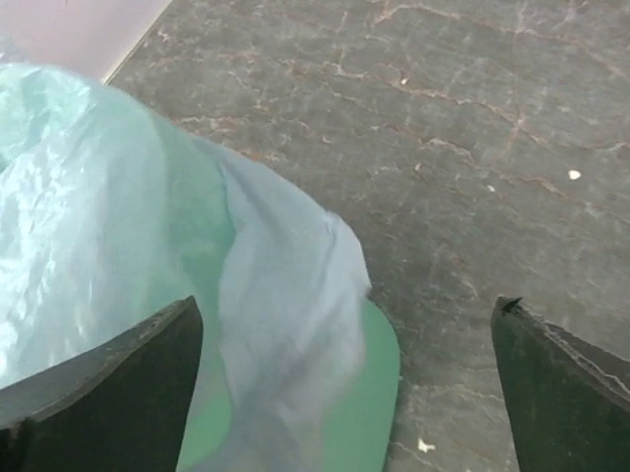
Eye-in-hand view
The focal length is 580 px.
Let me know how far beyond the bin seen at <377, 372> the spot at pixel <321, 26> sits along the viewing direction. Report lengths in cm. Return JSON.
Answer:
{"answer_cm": 15.7}
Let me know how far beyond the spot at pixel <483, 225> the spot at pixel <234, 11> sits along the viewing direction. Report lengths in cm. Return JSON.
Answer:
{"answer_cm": 19.4}
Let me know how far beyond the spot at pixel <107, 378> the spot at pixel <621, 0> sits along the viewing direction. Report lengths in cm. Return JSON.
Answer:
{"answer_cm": 31.0}
